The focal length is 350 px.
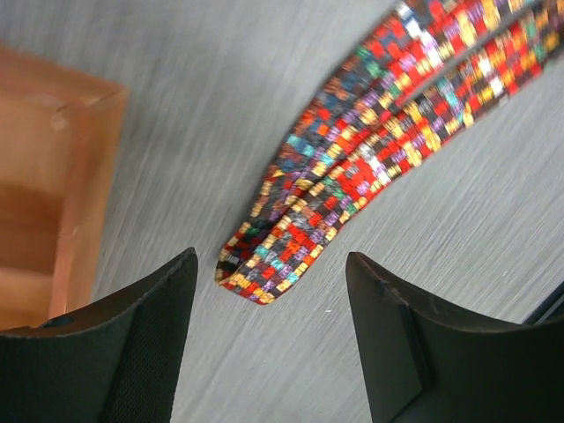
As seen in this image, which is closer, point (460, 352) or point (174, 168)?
point (460, 352)

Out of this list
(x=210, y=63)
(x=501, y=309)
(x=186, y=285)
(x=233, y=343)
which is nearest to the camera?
(x=186, y=285)

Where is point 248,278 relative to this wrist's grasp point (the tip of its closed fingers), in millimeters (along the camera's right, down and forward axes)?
(-19, 23, 69)

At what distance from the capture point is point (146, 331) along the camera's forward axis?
8.8 cm

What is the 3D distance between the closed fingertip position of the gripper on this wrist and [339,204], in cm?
8.0

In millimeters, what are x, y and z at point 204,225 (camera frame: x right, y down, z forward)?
(-49, 7, 217)

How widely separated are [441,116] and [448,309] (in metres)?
0.16

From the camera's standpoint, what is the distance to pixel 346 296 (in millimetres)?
259

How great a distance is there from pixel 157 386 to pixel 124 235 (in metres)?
0.14

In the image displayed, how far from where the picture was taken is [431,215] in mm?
240

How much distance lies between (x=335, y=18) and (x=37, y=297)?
239 millimetres

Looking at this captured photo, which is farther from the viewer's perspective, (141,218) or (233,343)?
(233,343)

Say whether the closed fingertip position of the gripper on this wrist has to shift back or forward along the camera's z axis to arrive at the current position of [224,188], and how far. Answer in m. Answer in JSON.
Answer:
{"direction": "forward", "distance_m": 0.059}

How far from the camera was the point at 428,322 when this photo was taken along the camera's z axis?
7.3cm

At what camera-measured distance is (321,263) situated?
24.3 cm

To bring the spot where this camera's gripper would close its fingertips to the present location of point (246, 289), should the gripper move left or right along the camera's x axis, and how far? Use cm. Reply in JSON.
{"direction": "left", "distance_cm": 2.0}

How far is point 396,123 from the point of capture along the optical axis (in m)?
0.20

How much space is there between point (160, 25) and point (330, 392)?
0.30 meters

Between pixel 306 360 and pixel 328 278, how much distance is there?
3.20 inches

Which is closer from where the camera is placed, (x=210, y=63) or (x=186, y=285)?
(x=186, y=285)

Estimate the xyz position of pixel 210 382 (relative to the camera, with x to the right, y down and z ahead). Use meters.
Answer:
(-0.058, 0.135, 0.276)

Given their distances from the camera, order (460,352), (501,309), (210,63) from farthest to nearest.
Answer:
(501,309) > (210,63) > (460,352)

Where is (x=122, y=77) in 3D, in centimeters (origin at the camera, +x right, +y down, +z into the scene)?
(-8.1, -6.9, 17.5)

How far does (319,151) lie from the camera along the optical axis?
0.21 m

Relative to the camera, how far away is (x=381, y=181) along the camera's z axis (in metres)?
0.22

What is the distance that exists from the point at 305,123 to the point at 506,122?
0.13 metres

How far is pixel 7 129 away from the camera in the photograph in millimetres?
172
